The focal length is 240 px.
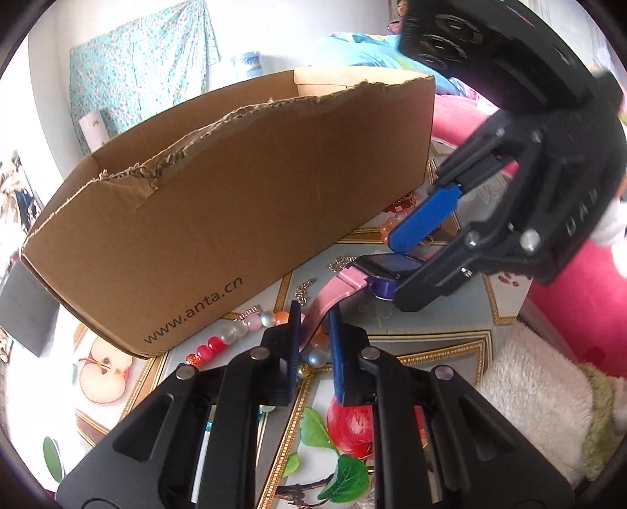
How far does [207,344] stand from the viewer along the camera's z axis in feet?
0.44

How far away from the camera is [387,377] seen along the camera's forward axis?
63 mm

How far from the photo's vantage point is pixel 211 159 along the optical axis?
0.289 ft

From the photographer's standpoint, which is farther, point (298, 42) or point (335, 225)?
point (298, 42)

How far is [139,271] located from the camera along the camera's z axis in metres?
0.10

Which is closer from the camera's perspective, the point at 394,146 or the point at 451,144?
the point at 394,146

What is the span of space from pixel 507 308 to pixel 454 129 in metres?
0.31

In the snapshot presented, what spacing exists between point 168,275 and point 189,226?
31mm

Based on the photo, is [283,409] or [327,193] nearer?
[283,409]

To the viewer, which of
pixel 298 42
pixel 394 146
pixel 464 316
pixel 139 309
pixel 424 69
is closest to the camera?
pixel 139 309

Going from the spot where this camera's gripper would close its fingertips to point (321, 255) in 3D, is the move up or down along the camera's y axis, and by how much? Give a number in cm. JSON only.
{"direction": "up", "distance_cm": 3.0}

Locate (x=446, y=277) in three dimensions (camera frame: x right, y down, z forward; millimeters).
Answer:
(62, 13, 101)

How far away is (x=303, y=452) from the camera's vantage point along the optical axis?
0.286 ft

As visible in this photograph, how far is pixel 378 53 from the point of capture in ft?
1.33

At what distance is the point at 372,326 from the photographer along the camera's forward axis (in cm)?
13.4

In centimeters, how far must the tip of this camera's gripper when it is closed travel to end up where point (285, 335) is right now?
4.1

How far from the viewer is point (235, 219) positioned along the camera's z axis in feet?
0.38

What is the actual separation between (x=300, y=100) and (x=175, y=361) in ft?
0.55

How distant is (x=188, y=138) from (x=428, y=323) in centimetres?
15.6

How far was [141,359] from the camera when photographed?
0.12 m

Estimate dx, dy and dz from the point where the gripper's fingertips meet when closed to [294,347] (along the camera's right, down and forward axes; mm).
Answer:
(-7, 2, -46)

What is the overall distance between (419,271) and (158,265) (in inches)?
5.07

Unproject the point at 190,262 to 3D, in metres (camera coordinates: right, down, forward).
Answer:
(-0.064, 0.007, 0.112)

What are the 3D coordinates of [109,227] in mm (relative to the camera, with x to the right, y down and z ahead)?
(-87, -9, 74)

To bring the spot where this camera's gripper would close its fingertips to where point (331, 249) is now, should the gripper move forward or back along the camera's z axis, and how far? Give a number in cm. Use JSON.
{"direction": "forward", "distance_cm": 4.9}

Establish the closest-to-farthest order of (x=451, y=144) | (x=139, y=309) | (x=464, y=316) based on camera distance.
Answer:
1. (x=139, y=309)
2. (x=464, y=316)
3. (x=451, y=144)

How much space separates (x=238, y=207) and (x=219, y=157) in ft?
0.09
